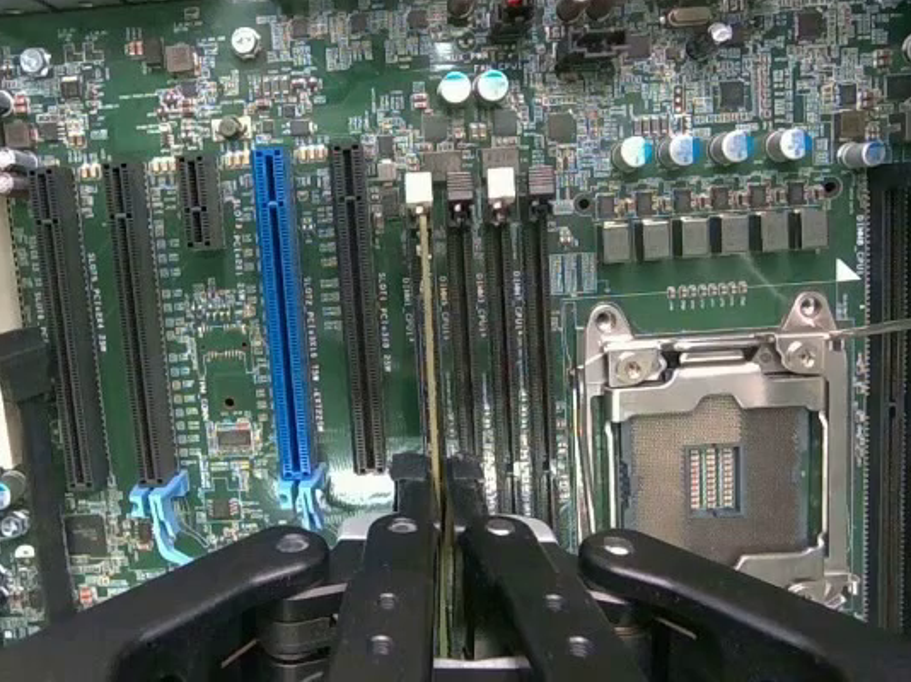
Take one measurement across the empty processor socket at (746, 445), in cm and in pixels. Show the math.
Actual size ≈ 7.4 cm
Opposite edges: (587, 452), (850, 441)
Apparent size = √((850 − 587)² + (452 − 441)²) = 263 px
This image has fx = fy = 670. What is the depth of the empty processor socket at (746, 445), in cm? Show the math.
Distance from the camera = focal length × actual size / apparent size = 670 × 7.4 / 263 = 18.9 cm
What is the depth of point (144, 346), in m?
0.189
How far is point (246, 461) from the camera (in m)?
0.195
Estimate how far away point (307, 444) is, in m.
0.187
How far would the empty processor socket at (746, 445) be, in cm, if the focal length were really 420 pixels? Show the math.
Distance from the camera = focal length × actual size / apparent size = 420 × 7.4 / 263 = 11.8 cm
